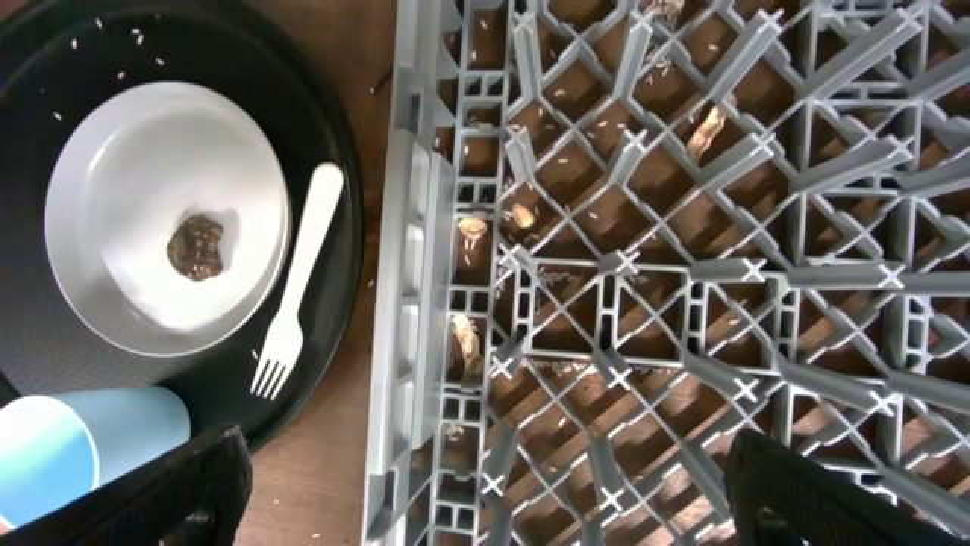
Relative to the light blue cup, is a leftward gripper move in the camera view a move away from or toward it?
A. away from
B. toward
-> B
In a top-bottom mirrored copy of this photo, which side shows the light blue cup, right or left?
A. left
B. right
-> A
